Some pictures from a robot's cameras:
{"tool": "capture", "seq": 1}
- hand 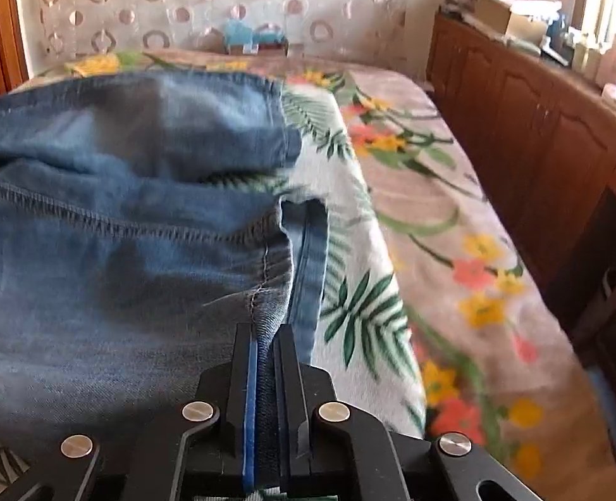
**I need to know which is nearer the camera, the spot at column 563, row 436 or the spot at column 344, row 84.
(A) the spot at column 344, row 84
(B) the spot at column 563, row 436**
(B)

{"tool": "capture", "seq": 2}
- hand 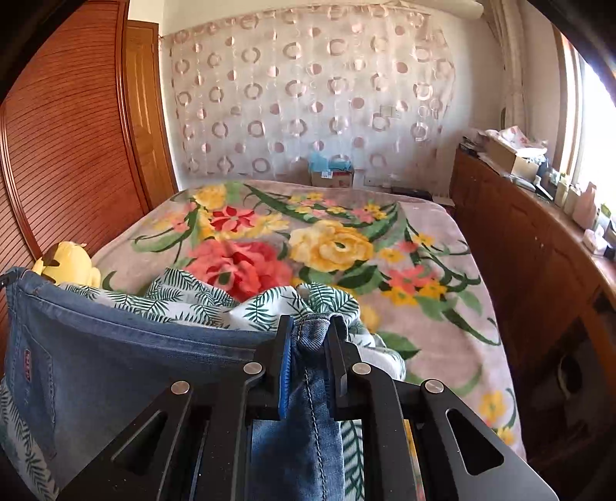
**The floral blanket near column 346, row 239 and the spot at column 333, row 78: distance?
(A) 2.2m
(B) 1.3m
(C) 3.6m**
(B)

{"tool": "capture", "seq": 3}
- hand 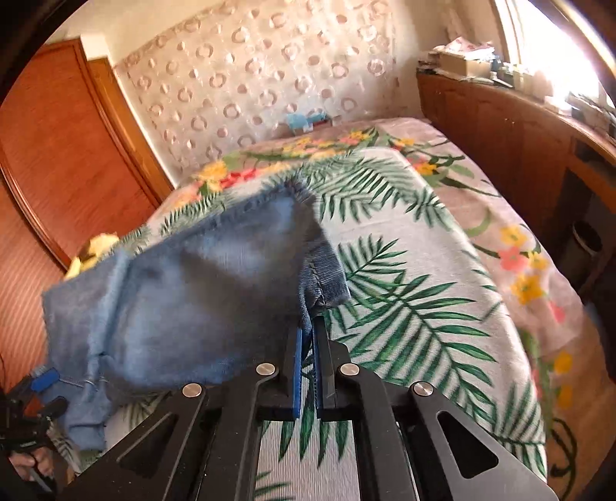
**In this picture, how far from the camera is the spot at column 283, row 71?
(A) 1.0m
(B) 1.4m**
(B)

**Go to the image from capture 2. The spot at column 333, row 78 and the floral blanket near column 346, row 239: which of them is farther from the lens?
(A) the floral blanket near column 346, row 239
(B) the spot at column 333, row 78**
(B)

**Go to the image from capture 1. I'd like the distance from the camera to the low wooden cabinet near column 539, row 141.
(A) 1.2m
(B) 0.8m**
(A)

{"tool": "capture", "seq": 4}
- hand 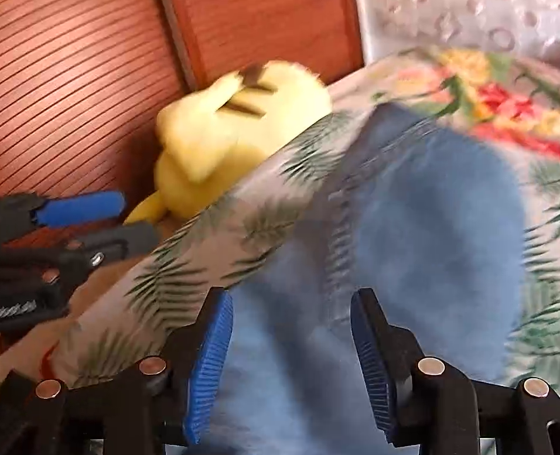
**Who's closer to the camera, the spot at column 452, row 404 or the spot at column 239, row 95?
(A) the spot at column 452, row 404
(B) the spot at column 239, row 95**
(A)

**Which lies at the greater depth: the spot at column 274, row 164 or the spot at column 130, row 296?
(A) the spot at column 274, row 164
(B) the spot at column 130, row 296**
(A)

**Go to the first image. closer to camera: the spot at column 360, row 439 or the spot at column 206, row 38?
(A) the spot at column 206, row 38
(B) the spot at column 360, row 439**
(B)

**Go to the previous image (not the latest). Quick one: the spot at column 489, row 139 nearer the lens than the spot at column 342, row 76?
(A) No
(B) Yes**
(B)

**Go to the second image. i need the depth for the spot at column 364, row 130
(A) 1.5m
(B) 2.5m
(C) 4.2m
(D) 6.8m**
(A)

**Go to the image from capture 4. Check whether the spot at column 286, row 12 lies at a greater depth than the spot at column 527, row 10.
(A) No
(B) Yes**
(A)

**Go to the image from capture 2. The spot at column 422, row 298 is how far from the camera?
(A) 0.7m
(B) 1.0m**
(A)

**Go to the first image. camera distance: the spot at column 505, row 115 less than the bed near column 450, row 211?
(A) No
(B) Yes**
(A)

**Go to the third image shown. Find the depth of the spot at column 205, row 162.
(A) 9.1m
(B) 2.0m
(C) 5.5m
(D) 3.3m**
(B)

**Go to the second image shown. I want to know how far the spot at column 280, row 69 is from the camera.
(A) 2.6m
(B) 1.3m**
(B)

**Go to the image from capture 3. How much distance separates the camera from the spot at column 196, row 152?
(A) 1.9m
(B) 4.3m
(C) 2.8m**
(A)

